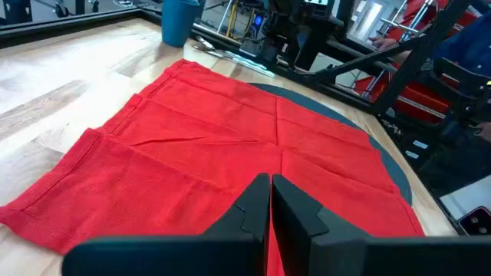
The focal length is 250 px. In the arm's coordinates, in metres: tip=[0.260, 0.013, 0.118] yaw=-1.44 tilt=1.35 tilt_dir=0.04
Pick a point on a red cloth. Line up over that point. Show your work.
Red cloth: pixel (154, 172)
Where the gripper would land: below the picture
Offset right in the picture ≈ -0.066 m
Offset up in the picture ≈ 0.114 m
Picture right, in the arm's axes = (cos(yaw), sin(yaw)) = (cos(-1.44), sin(-1.44)) = (0.130, -0.991)
Picture up, in the arm's axes = (-sin(yaw), cos(yaw)) = (0.991, 0.130)
Move = offset right × picture right + offset up × picture up = -0.066 × (0.130, -0.991) + 0.114 × (0.991, 0.130) = (0.104, 0.080) m
Goal = tip + move = (0.260, 0.013) + (0.104, 0.080) = (0.364, 0.093) m
Distance to move = √(0.104² + 0.080²) = 0.131 m
Lined up before moving (within 0.02 m)? 0.131 ≥ 0.02, so no
